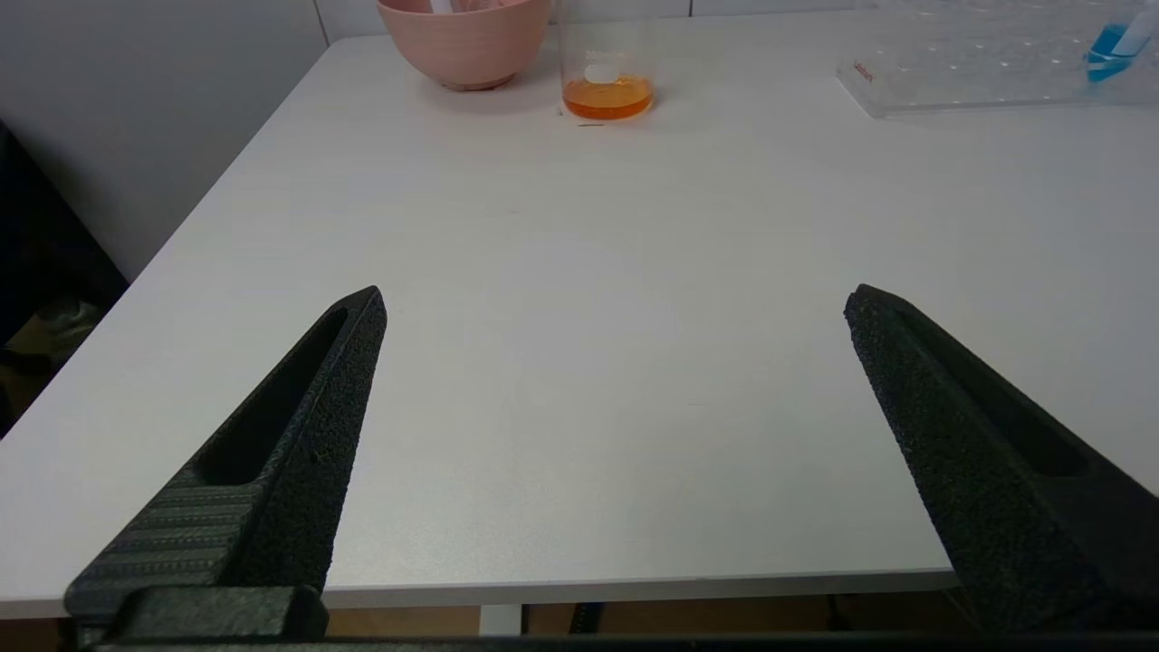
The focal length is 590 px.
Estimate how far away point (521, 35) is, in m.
0.466
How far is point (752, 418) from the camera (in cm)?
25.0
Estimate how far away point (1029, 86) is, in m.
0.436
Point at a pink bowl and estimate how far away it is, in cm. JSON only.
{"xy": [468, 48], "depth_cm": 46.0}
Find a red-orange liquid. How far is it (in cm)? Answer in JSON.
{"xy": [613, 100], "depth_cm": 45.4}
